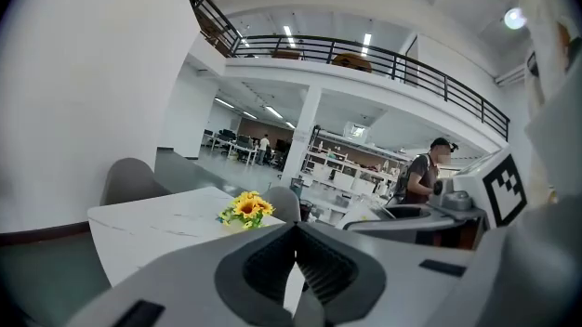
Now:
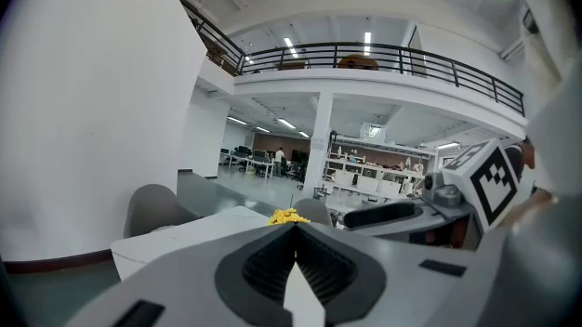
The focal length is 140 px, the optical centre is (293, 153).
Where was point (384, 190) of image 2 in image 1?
[358, 189]
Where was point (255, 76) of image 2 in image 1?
[248, 60]
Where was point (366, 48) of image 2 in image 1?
[364, 49]
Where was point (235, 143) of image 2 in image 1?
[220, 126]
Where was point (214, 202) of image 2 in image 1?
[192, 184]
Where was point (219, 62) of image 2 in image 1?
[213, 41]
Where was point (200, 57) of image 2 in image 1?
[193, 35]
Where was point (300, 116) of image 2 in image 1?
[288, 106]
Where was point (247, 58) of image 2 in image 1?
[243, 41]
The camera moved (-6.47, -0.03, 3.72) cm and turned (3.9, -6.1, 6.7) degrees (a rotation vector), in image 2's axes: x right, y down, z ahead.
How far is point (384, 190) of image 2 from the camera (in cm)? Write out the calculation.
Same point in image 1: (358, 189)
Lens distortion: too large to triangulate
Depth: about 205.8 cm
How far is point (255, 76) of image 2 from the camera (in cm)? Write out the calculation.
Same point in image 1: (248, 60)
Lens distortion: too large to triangulate
Depth: about 290.1 cm
